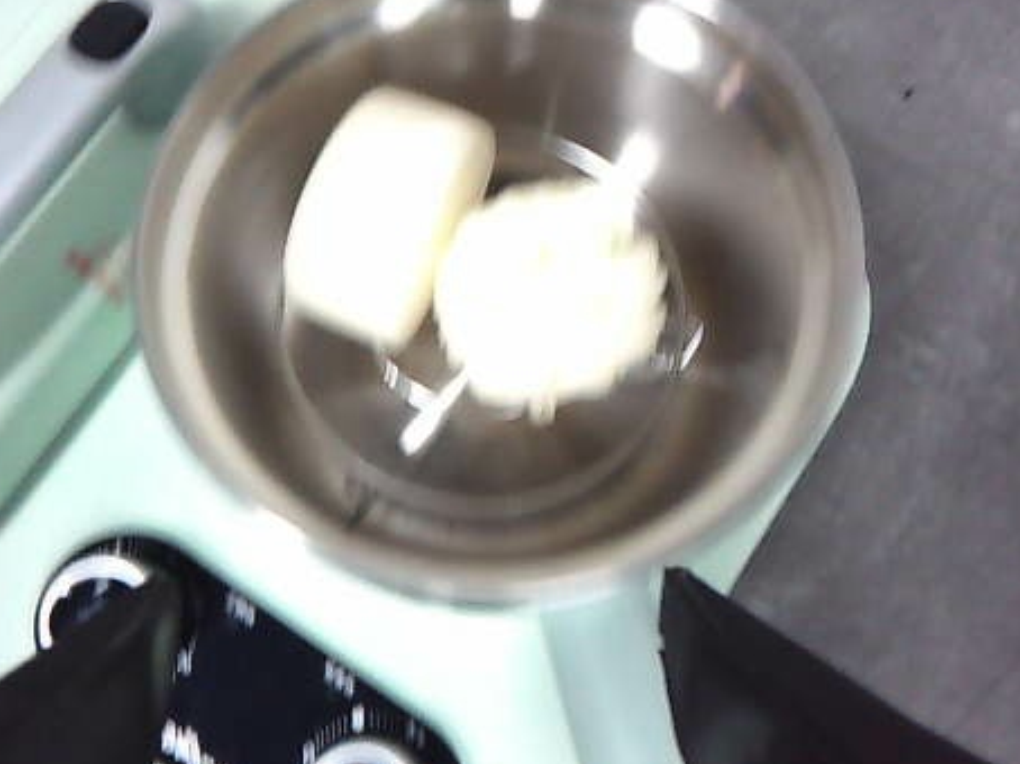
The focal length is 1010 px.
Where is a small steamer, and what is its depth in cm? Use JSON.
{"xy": [495, 255], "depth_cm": 22.9}
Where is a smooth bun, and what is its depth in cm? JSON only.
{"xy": [385, 210], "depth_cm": 23.5}
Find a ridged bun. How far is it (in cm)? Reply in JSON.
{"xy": [553, 297], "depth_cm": 22.6}
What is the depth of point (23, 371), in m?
0.276
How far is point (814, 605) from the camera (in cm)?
33.0
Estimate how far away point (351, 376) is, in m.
0.266
